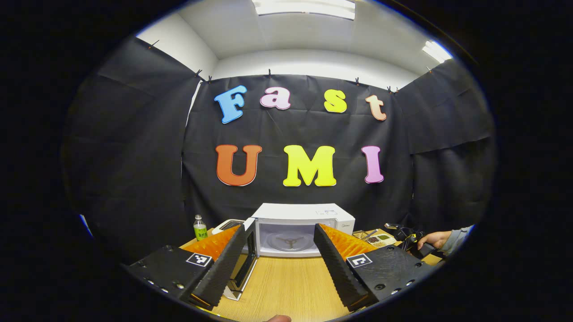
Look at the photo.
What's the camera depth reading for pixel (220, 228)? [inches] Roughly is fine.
19in
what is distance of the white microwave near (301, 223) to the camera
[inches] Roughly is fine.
19in
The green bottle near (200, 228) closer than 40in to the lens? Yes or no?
Yes
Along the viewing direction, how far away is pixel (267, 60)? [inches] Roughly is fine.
42in
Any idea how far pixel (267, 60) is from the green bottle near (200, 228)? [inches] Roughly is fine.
64in
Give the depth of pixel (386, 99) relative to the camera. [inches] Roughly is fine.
36in
